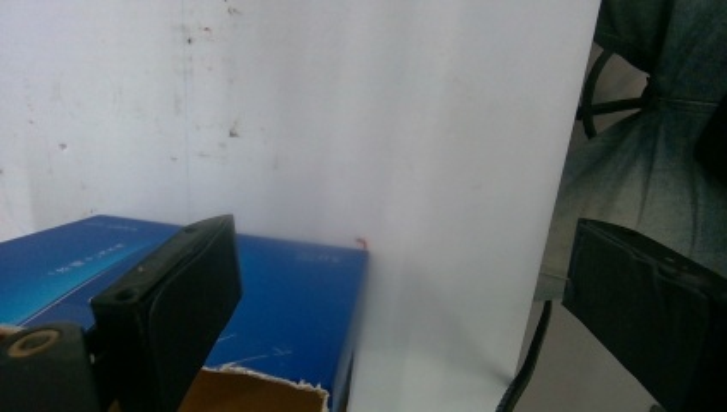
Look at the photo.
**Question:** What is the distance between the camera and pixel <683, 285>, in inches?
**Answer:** 2.5 in.

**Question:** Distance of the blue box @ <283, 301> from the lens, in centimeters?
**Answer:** 22.2 cm.

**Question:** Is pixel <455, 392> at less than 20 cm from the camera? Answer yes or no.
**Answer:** No.

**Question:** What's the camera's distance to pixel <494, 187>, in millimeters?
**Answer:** 288 mm.

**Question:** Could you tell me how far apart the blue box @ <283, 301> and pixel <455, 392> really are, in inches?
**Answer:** 8.2 in.

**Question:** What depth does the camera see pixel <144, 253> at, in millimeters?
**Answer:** 258 mm.

